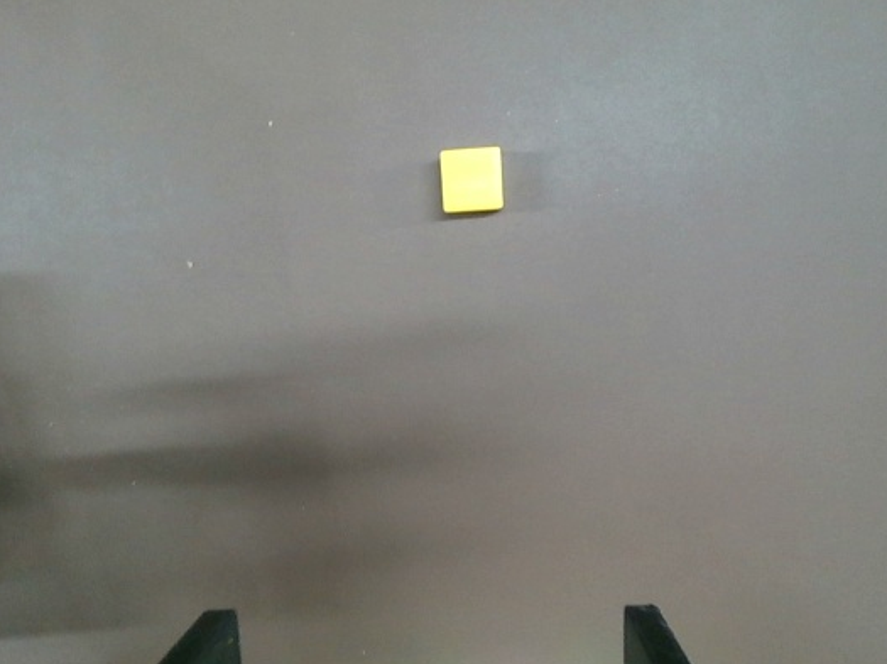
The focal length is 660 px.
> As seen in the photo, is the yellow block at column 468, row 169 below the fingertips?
No
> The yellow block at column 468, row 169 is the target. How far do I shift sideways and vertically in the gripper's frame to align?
0.9 centimetres to the right, then 18.9 centimetres up
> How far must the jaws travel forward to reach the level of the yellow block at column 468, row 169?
Roughly 40.7 centimetres
